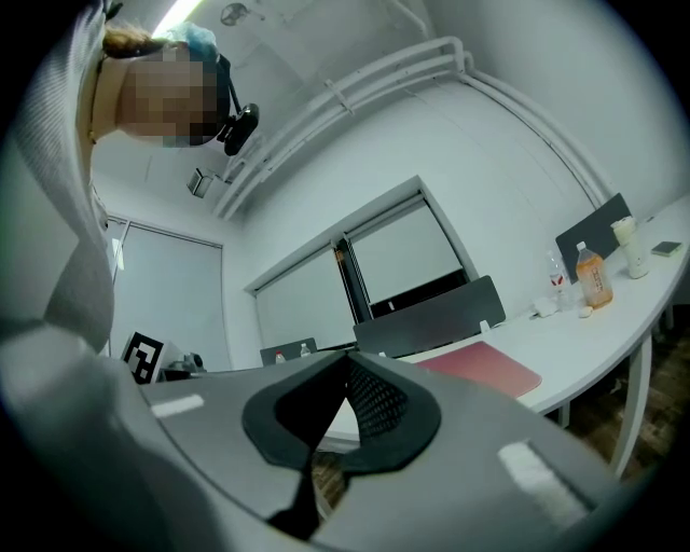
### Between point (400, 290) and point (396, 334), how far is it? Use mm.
360 mm

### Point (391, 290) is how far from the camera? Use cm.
112.2 cm

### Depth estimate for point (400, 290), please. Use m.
1.093 m

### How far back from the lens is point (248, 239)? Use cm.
191.1 cm

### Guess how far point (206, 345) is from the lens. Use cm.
120.5 cm

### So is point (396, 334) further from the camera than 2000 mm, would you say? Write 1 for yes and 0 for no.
0

